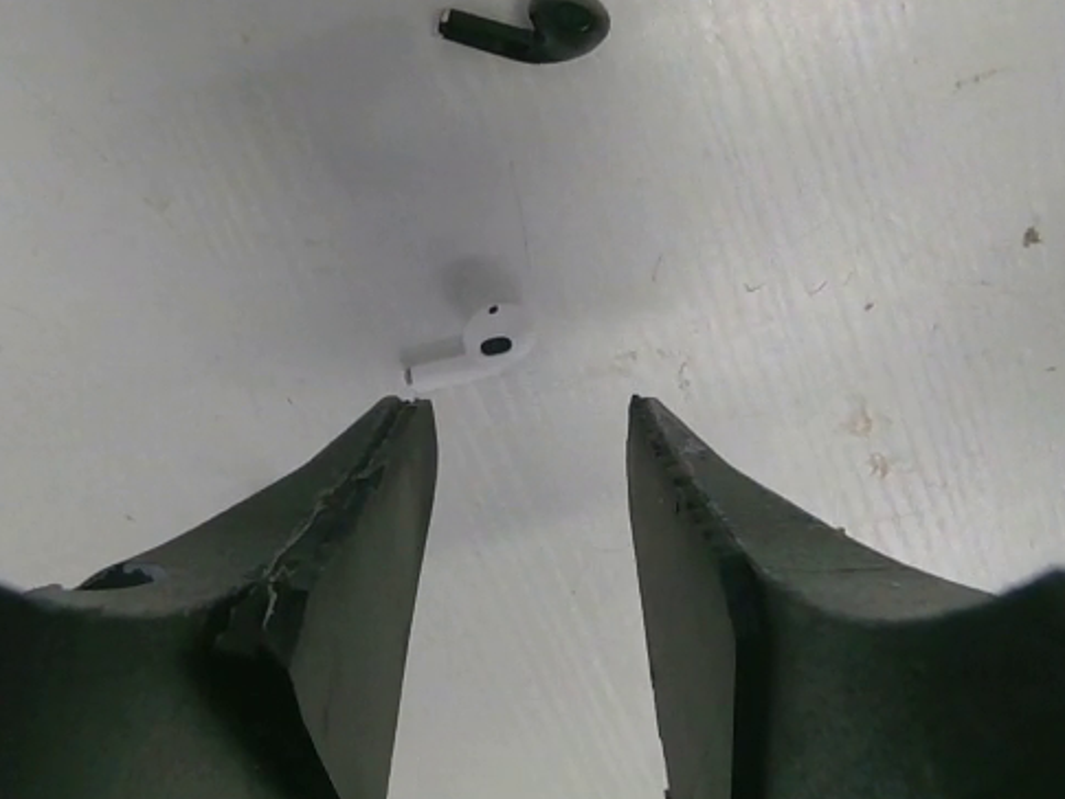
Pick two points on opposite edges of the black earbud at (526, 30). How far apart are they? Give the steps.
True size ≈ 2.8 cm
Edges: (464, 45), (607, 12)
Apparent size = √((607 - 464)² + (45 - 12)²) = 147 px
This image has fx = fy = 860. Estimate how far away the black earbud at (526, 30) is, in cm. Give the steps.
Depth = focal length · true size / apparent size = 860 · 2.8 / 147 = 16.4 cm
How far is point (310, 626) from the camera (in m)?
0.074
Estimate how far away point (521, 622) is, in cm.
22.1
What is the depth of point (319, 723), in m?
0.078
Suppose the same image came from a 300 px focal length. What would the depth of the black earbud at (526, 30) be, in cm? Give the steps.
Depth = focal length · true size / apparent size = 300 · 2.8 / 147 = 5.7 cm
